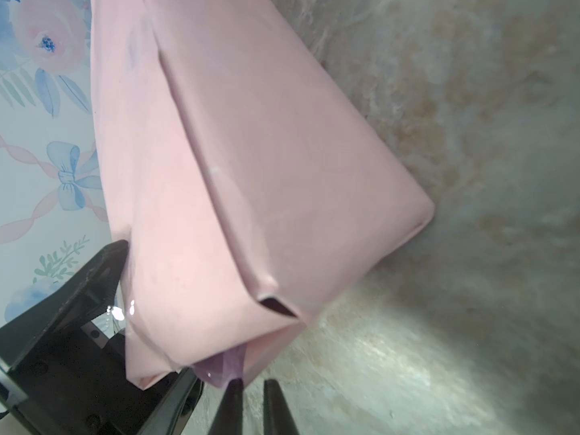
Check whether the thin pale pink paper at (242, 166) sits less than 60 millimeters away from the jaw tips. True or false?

false

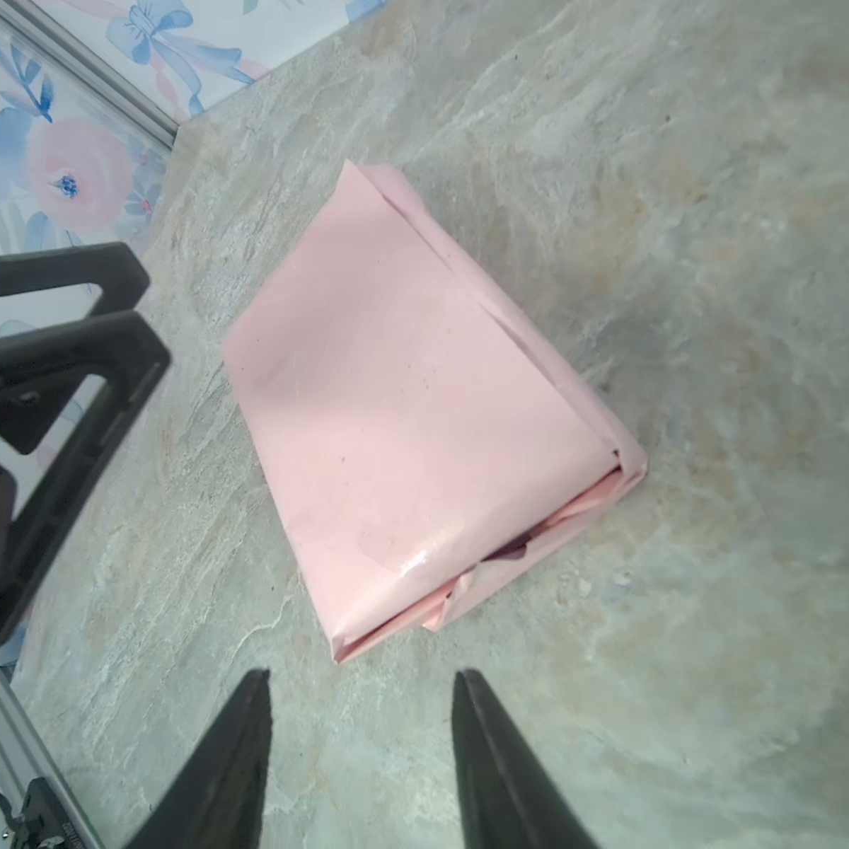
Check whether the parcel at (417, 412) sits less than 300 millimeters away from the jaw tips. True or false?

true

